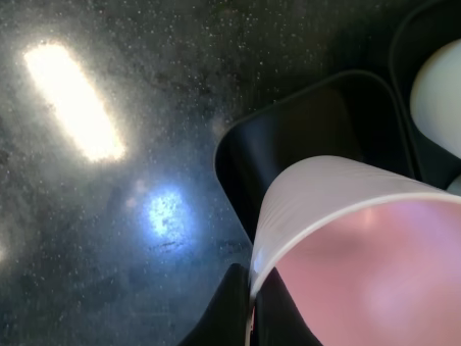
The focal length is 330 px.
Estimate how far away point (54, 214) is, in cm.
20.4
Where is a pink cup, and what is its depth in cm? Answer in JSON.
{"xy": [416, 272], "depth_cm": 13.6}
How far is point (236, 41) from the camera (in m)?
0.18
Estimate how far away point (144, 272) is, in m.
0.22
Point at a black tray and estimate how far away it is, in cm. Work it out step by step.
Pixel: (337, 120)
Edges: (221, 185), (399, 116)
Size in pixels = sqrt((399 - 221)^2 + (185 - 116)^2) = 191 px
Real size: about 11.2 cm
Distance = focal length * real size / size in pixels = 330 * 11.2 / 191 = 19.4 cm
